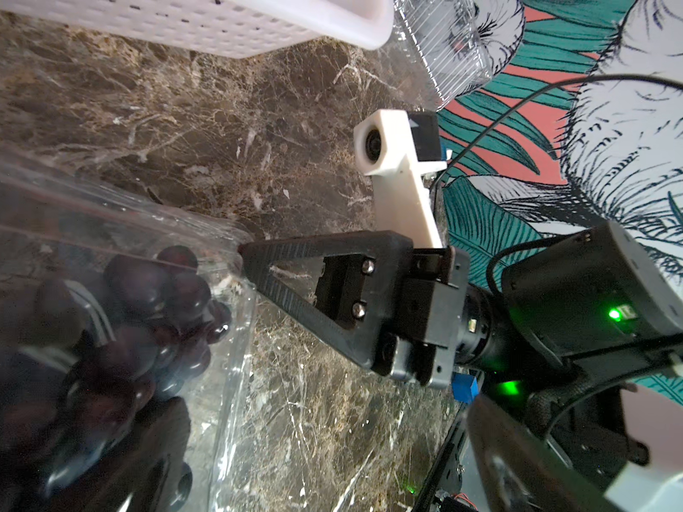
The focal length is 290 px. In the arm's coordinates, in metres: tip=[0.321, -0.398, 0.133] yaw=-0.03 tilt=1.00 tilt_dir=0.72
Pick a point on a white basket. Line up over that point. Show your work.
White basket: at (216, 27)
Going straight down, the gripper lands at: (178, 359)
Error right in the picture ≈ -0.015 m (measured in the arm's xy plane; from this camera angle, the point appears right of the landing spot)
Error up in the picture ≈ 0.163 m
Picture right, in the arm's axes = (cos(yaw), sin(yaw)) = (cos(-0.03), sin(-0.03)) = (1.000, -0.030)
Picture up, in the arm's axes = (-sin(yaw), cos(yaw)) = (0.030, 1.000)
Move = error right * picture right + error up * picture up = -0.015 * (1.000, -0.030) + 0.163 * (0.030, 1.000) = (-0.010, 0.163) m
Goal = tip + move = (0.321, -0.398) + (-0.010, 0.163) = (0.311, -0.235) m
Length of the move = sqrt((-0.010)^2 + 0.163^2) = 0.163 m
Lined up before moving (within 0.02 m)? 0.163 >= 0.02, so no
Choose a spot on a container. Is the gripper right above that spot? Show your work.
Container: at (28, 230)
Going straight down, the gripper lands at: (178, 359)
Error right in the picture ≈ -0.069 m
Error up in the picture ≈ 0.063 m
Picture right, in the arm's axes = (cos(yaw), sin(yaw)) = (cos(-0.03), sin(-0.03)) = (1.000, -0.030)
Picture up, in the arm's axes = (-sin(yaw), cos(yaw)) = (0.030, 1.000)
Move = error right * picture right + error up * picture up = -0.069 * (1.000, -0.030) + 0.063 * (0.030, 1.000) = (-0.067, 0.065) m
Goal = tip + move = (0.321, -0.398) + (-0.067, 0.065) = (0.254, -0.333) m
Length of the move = sqrt((-0.067)^2 + 0.065^2) = 0.093 m
Lined up (within 0.02 m)? 0.093 >= 0.02, so no
